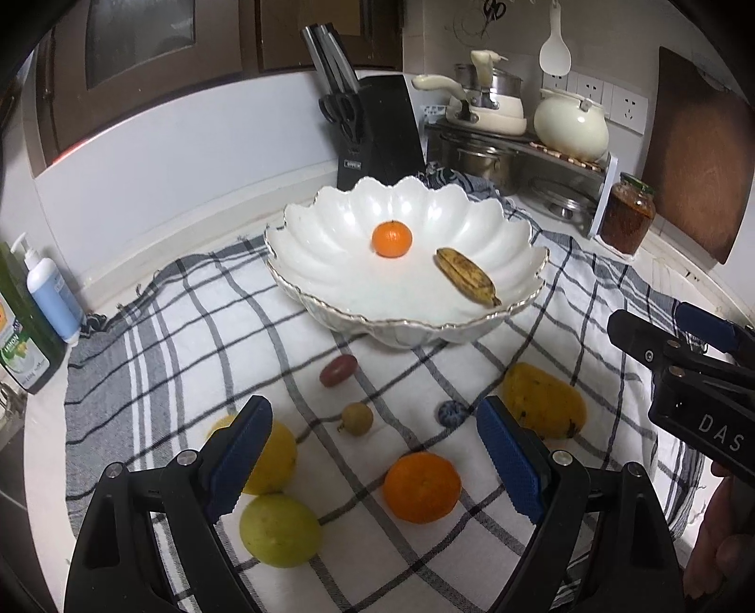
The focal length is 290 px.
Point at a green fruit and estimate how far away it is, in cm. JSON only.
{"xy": [280, 529], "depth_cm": 11.7}
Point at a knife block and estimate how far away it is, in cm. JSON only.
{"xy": [377, 134], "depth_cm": 39.3}
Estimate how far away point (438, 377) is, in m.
0.232
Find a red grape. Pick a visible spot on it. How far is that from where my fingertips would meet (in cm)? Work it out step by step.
Where the fingertips would meet: at (373, 395), depth ≈ 13.1 cm
Red grape: at (338, 370), depth ≈ 22.3 cm
Ahead = object depth − fingertip depth = 22.3 − 13.1 = 9.2 cm
Right of the fingertips ≈ -2.8 cm
Down from the fingertips ≈ 0.5 cm
Distance = √(ahead² + right² + down²) = √(9.2² + (-2.8)² + 0.5²) = 9.6 cm
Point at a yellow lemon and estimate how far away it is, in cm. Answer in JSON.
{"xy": [273, 460], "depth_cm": 14.5}
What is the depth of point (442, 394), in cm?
22.0
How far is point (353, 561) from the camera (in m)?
0.133
